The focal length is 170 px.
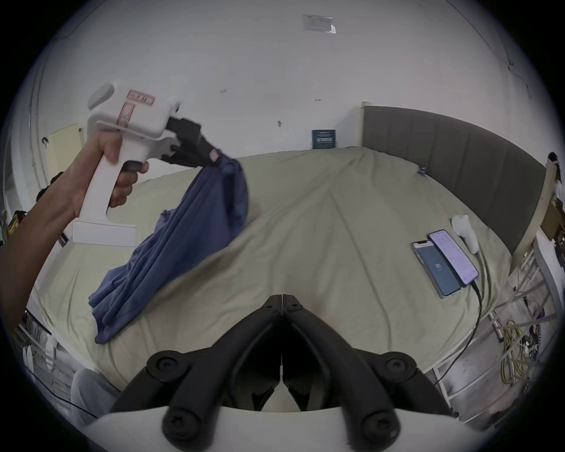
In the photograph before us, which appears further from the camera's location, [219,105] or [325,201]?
[219,105]

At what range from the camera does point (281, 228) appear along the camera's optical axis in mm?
375

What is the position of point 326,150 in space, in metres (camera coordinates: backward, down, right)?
(-0.922, -0.455, 0.262)

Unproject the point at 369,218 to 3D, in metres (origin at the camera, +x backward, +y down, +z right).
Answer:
(-0.375, -0.019, 0.213)

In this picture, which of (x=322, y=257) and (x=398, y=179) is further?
(x=398, y=179)

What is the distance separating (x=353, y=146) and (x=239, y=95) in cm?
83.4

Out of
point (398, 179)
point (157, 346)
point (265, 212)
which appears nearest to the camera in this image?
point (157, 346)

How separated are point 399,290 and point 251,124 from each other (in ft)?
3.760

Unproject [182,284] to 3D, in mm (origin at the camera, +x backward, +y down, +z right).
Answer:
(-267, 110, -189)

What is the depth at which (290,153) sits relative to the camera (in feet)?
2.988

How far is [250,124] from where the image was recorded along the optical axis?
0.963m

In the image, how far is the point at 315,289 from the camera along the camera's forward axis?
0.825 ft

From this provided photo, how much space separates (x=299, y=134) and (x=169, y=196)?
0.902 metres

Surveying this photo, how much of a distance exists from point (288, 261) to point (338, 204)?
8.85 inches

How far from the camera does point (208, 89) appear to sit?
772 mm

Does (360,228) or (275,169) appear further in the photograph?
(275,169)

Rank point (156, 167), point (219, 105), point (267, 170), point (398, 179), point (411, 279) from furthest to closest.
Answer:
point (156, 167), point (219, 105), point (267, 170), point (398, 179), point (411, 279)

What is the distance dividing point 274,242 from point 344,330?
211 millimetres

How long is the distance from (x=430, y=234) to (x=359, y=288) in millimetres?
258

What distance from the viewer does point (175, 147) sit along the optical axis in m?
0.186

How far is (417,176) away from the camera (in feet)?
1.632

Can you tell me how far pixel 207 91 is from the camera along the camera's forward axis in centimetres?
77.3

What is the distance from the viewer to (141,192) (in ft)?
2.464
